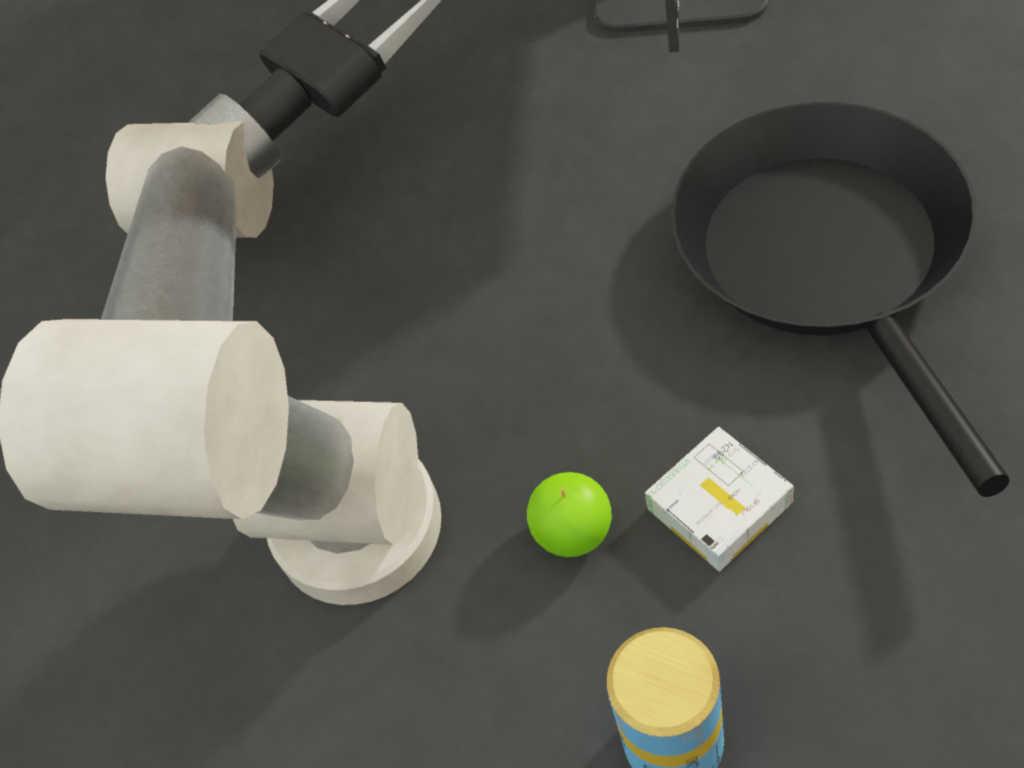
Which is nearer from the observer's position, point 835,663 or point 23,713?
point 835,663

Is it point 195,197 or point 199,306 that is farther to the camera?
point 195,197

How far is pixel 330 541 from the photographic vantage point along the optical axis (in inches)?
33.56

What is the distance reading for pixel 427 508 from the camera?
895 mm

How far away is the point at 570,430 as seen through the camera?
95.2 centimetres

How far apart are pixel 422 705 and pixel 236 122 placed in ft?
1.67

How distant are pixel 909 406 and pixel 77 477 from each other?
0.61 m

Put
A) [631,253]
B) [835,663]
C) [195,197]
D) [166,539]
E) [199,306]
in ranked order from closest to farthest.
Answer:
1. [199,306]
2. [835,663]
3. [195,197]
4. [166,539]
5. [631,253]

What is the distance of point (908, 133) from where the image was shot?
3.323 feet

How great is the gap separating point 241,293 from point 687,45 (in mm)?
491

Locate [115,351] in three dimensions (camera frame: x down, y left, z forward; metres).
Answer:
(-0.016, 0.191, 0.582)

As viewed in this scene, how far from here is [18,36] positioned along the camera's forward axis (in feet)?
4.47

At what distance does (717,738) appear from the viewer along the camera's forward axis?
746mm

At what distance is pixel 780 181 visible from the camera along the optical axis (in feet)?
3.45

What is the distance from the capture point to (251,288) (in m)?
1.09

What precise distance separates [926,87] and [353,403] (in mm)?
612

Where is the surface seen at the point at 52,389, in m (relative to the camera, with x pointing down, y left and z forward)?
(0.003, 0.220, 0.577)
